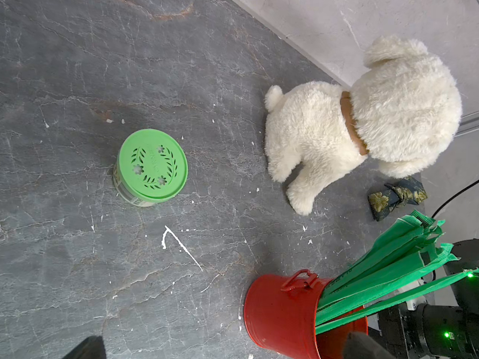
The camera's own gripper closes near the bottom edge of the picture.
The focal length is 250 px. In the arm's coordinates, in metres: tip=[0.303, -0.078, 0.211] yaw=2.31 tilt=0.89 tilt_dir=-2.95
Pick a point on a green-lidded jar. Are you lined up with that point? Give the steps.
Green-lidded jar: pixel (152, 168)
Going straight down, the gripper lands at: (120, 306)
Gap right in the image ≈ 0.006 m
Gap up in the image ≈ 0.122 m
Image right, in the arm's axes = (cos(yaw), sin(yaw)) = (cos(2.31), sin(2.31)) = (-0.674, 0.739)
Image up, in the arm's axes = (-sin(yaw), cos(yaw)) = (-0.739, -0.674)
Move = gap right × image right + gap up × image up = 0.006 × (-0.674, 0.739) + 0.122 × (-0.739, -0.674) = (-0.094, -0.078) m
Target = tip + move = (0.303, -0.078) + (-0.094, -0.078) = (0.209, -0.156) m
Length of the move = √((-0.094)² + (-0.078)²) = 0.122 m
Lined up (within 0.02 m)? 0.122 ≥ 0.02, so no
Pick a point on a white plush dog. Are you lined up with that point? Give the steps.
White plush dog: pixel (399, 113)
Going straight down, the gripper lands at: (120, 306)
Gap right in the image ≈ 0.240 m
Gap up in the image ≈ 0.192 m
Image right, in the arm's axes = (cos(yaw), sin(yaw)) = (cos(2.31), sin(2.31)) = (-0.674, 0.739)
Image up, in the arm's axes = (-sin(yaw), cos(yaw)) = (-0.739, -0.674)
Move = gap right × image right + gap up × image up = 0.240 × (-0.674, 0.739) + 0.192 × (-0.739, -0.674) = (-0.304, 0.048) m
Target = tip + move = (0.303, -0.078) + (-0.304, 0.048) = (-0.001, -0.030) m
Length of the move = √((-0.304)² + 0.048²) = 0.308 m
Lined up (within 0.02 m)? 0.308 ≥ 0.02, so no
